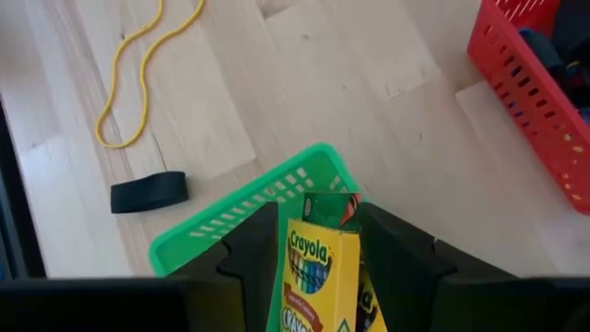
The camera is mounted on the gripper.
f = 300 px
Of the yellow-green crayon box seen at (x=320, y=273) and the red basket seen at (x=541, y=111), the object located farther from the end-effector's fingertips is the red basket.
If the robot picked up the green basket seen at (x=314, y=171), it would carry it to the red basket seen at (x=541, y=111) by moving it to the right in the frame.
